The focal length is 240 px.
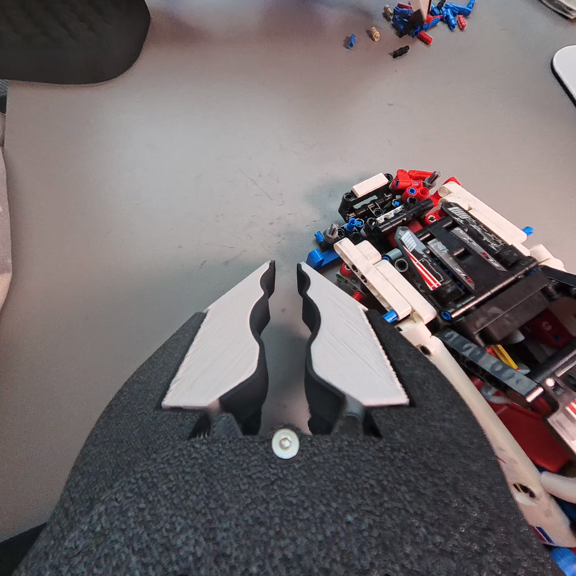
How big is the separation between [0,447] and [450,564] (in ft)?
0.701

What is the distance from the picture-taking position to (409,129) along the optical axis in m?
0.208

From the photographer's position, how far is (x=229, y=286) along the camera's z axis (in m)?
0.165

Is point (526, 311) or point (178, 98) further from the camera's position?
point (178, 98)

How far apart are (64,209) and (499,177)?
33.7 cm

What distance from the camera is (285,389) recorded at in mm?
148

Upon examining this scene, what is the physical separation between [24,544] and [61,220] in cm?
18.5

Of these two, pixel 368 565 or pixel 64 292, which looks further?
pixel 64 292

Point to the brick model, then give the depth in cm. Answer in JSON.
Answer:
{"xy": [452, 265], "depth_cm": 12.1}

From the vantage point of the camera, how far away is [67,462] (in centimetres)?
13.4

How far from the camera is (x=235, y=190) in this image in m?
0.186

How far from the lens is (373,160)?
198mm

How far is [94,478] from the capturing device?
0.162 ft

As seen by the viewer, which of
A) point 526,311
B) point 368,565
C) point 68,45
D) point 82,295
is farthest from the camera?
point 68,45

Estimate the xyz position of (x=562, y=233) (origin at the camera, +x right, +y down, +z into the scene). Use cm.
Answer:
(20.8, -4.1, 18.3)

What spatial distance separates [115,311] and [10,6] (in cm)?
28.1

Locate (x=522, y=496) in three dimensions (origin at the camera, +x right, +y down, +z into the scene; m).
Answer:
(0.097, 0.087, 0.100)

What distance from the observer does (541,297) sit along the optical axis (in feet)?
0.374
